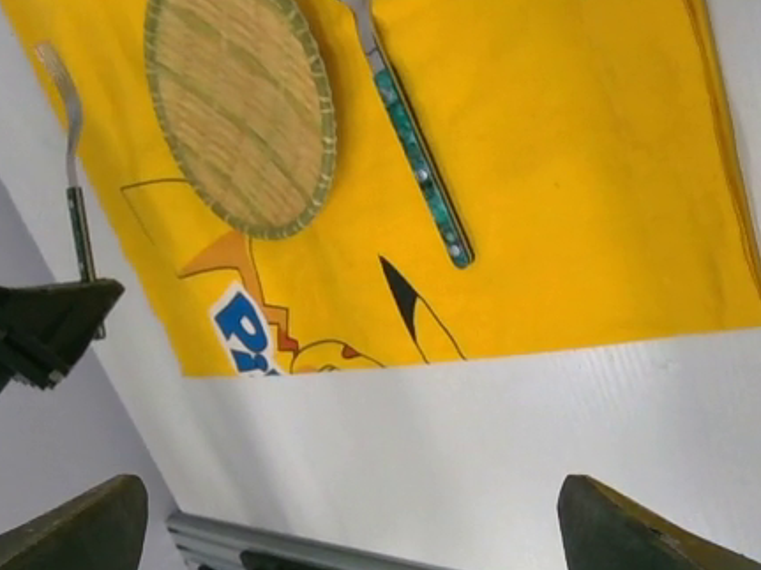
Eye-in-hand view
L/R offset to the woven plate located at (233, 60) from the tips?
=> 8.1 centimeters to the left
What's the approach distance from the fingertips to the woven plate located at (233, 60)?
=> 36.2 centimeters
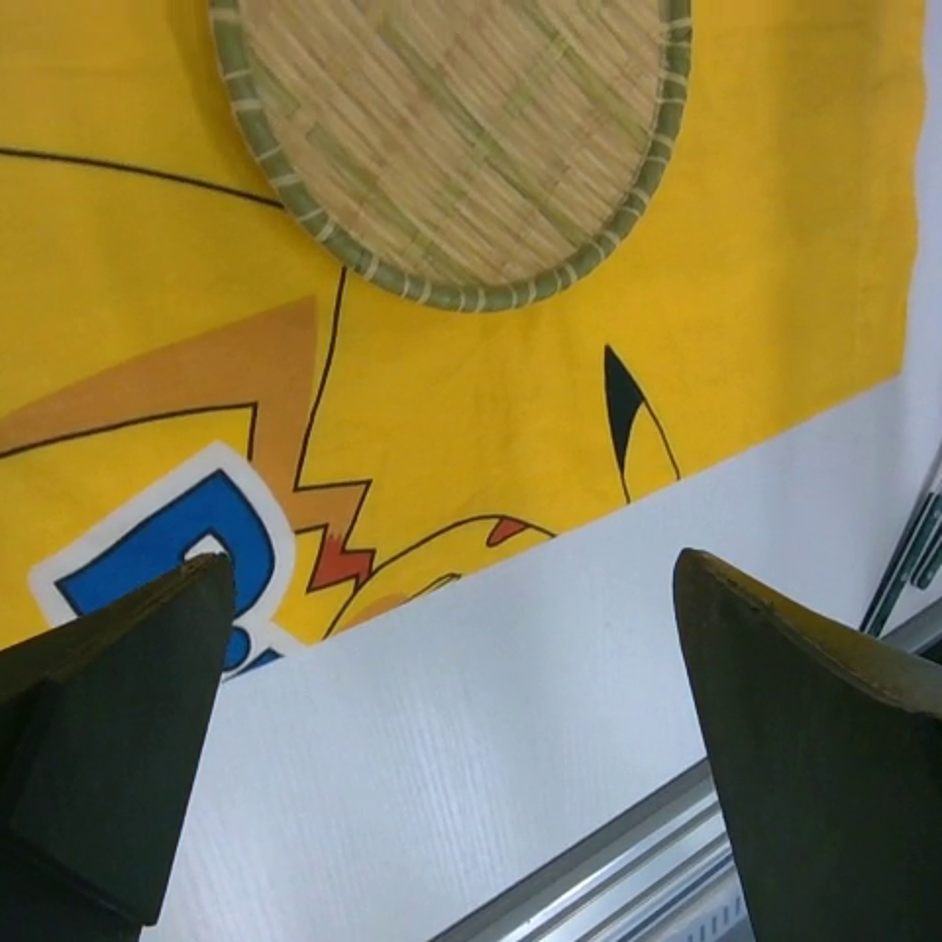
L/R offset to the yellow cloth located at (63, 318) from the tips?
=> 11.2 centimeters to the left
What's the approach distance from the fingertips to the yellow cloth located at (63, 318)?
=> 9.3 centimeters
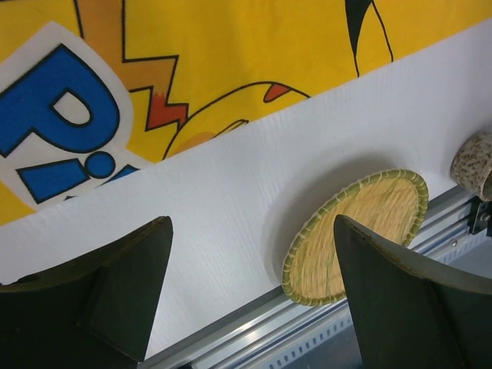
L/R offset to the speckled cup located at (472, 161) from the tips?
=> 23.9 centimeters to the right
What's the approach distance from the fingertips to the speckled cup located at (472, 161)?
=> 14.8 centimeters
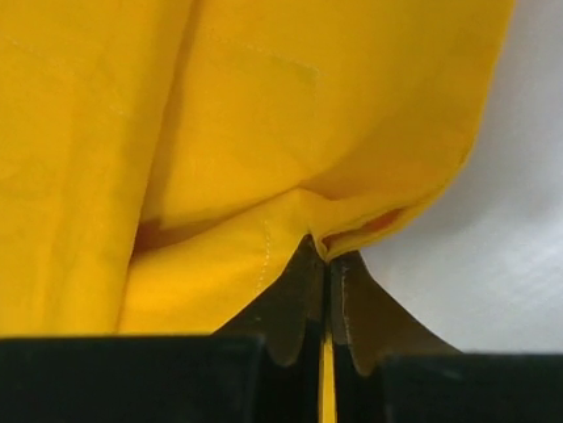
L/R offset to the yellow cloth located at (337, 30) from the tips?
=> 0.2 centimeters to the right
What's the approach distance from the fingertips to the yellow cloth located at (337, 30)?
=> 2.8 centimeters
